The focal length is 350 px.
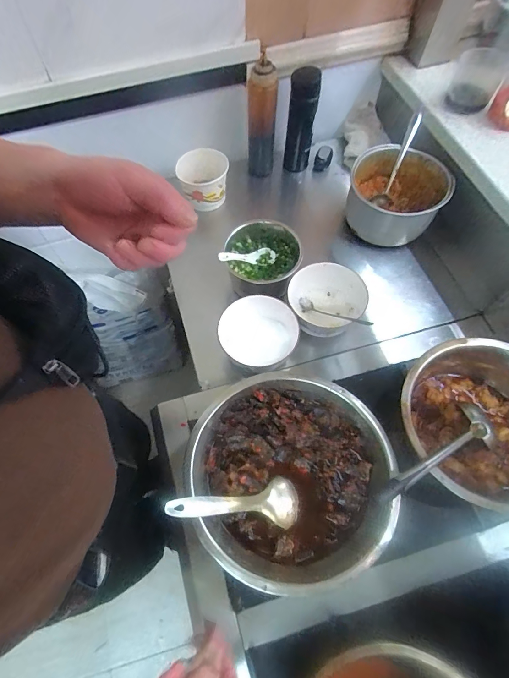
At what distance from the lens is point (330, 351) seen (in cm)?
71.3

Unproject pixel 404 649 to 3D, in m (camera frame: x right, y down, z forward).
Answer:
(0.173, 0.361, 0.396)

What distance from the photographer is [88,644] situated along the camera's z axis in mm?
1013

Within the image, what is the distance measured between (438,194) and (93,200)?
761mm

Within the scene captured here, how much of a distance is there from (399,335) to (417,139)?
1.436 feet

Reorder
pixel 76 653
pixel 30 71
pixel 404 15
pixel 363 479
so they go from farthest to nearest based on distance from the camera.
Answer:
pixel 76 653 → pixel 404 15 → pixel 30 71 → pixel 363 479

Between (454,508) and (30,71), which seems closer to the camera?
(454,508)

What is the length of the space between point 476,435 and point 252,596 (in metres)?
0.41

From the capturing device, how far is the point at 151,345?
52.93 inches

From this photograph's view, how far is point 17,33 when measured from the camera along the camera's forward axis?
64.2 centimetres

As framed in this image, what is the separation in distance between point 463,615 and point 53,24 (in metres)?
1.20

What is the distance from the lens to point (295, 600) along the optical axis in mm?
500

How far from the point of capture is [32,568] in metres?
0.25

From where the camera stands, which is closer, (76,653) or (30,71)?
(30,71)

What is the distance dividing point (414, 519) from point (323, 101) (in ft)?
3.09

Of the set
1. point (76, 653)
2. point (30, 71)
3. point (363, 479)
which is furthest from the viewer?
point (76, 653)

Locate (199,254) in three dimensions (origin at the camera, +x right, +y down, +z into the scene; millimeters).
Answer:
(-147, -217, 931)

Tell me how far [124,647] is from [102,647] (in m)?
0.07

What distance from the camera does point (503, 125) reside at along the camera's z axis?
0.76 meters

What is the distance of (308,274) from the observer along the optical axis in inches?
28.53

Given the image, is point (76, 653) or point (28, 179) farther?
point (76, 653)

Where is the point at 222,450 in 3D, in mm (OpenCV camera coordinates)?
(-52, 176, 539)

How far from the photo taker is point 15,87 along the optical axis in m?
0.70
